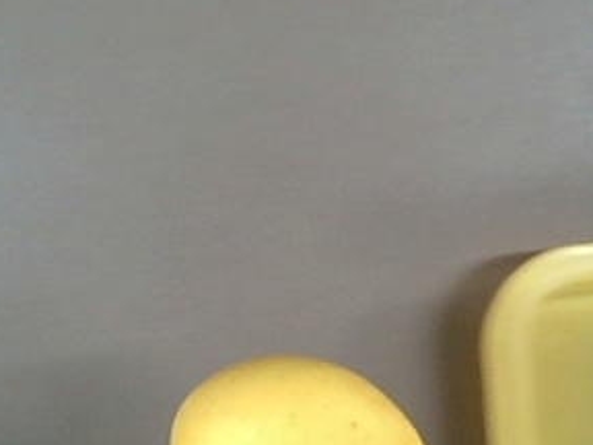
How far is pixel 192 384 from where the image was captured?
312 mm

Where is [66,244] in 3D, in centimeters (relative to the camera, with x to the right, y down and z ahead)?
(-8.7, 0.9, 31.1)

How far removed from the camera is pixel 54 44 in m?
0.310

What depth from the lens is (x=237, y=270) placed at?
31.2cm

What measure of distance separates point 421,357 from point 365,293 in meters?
0.034

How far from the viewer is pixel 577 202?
0.313m

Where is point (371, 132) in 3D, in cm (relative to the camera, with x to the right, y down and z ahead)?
(3.0, -3.4, 31.2)

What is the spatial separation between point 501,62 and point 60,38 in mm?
168

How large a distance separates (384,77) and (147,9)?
3.64 inches

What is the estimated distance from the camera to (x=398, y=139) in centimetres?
31.2

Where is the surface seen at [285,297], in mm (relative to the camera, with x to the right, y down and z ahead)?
(-4, 30, 312)

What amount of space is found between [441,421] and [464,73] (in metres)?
0.138

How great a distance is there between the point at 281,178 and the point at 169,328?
7.2 cm

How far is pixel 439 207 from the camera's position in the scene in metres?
0.312

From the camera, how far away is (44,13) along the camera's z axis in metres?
0.310

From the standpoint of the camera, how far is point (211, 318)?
12.27 inches

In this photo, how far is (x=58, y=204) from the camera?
311mm

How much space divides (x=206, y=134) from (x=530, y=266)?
132 mm
